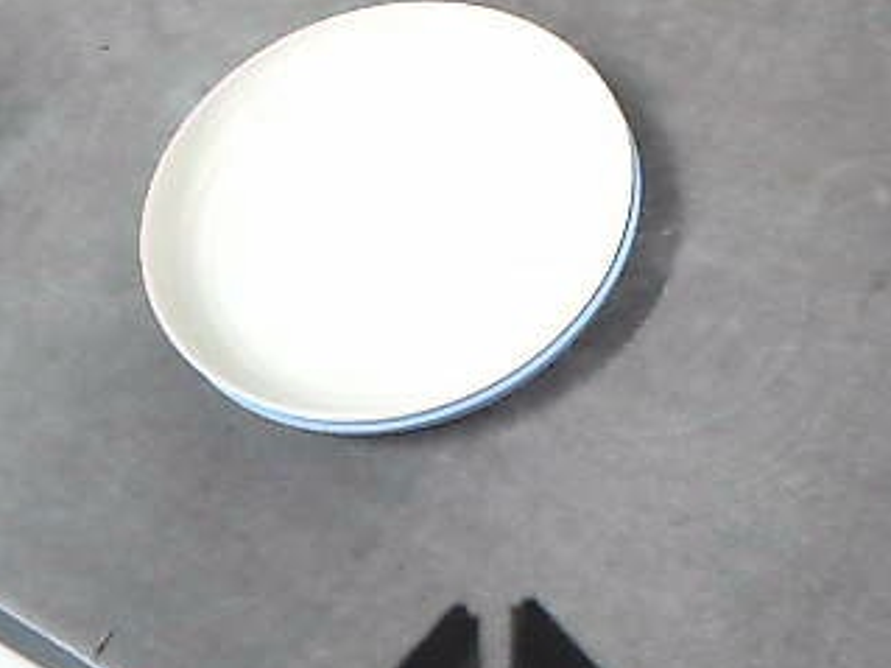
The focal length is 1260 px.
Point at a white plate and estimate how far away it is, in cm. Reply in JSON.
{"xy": [395, 208], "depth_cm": 52.7}
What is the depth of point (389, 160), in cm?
54.0
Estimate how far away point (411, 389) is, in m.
0.470
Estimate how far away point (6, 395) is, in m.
0.540
